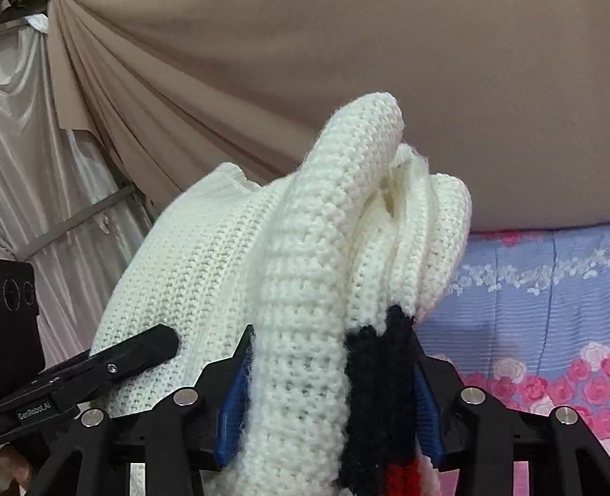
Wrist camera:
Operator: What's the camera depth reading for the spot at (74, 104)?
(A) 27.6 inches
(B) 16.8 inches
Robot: (A) 27.6 inches
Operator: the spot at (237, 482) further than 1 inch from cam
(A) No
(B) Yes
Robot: (B) Yes
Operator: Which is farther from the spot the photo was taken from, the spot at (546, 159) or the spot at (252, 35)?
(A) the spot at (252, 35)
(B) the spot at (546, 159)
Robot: (A) the spot at (252, 35)
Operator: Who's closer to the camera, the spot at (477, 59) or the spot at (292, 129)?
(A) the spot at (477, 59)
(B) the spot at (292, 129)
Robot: (A) the spot at (477, 59)
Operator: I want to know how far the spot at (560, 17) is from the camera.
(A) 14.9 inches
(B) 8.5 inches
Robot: (B) 8.5 inches
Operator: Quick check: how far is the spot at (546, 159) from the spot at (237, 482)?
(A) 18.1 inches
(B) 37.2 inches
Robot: (A) 18.1 inches
